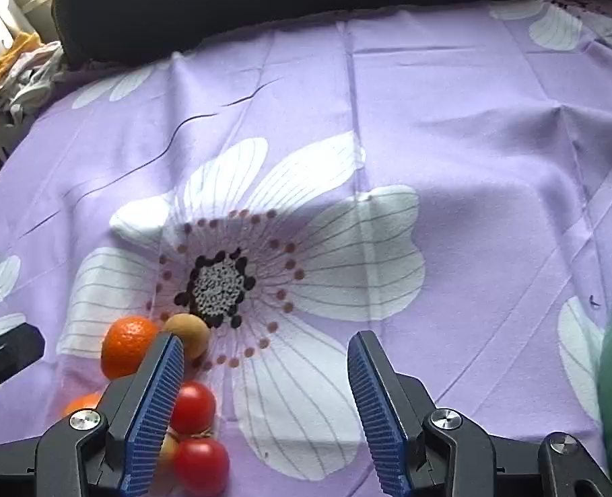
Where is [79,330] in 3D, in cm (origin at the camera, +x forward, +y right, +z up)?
(23.1, -14.2, -5.3)

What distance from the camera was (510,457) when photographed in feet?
0.239

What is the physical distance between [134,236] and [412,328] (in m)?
0.190

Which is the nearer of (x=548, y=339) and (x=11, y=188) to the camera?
(x=548, y=339)

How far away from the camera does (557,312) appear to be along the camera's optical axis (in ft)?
0.532

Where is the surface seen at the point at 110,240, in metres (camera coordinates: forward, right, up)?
(0.270, -0.137, 0.005)

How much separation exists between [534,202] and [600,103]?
0.156 meters

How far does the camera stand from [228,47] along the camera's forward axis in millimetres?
468

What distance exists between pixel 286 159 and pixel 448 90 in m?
0.151

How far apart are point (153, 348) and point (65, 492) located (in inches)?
2.18

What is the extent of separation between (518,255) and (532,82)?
0.194 m

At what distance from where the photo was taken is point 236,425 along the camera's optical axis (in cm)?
20.2

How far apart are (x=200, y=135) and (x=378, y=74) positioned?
16.7 cm

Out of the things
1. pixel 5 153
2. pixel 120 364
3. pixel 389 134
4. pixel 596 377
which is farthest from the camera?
pixel 5 153

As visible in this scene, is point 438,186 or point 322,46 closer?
point 438,186

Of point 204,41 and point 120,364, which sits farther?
point 204,41

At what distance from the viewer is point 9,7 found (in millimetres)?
834

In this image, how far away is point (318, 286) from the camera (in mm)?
228

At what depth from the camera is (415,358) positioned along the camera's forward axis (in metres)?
0.188

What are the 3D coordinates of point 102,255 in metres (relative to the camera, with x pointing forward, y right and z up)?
(0.264, -0.141, -0.005)

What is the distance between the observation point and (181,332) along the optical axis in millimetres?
220

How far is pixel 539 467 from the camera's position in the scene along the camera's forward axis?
0.224ft

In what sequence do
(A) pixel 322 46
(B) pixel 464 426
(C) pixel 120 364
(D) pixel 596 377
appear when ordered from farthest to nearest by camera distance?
(A) pixel 322 46, (C) pixel 120 364, (D) pixel 596 377, (B) pixel 464 426
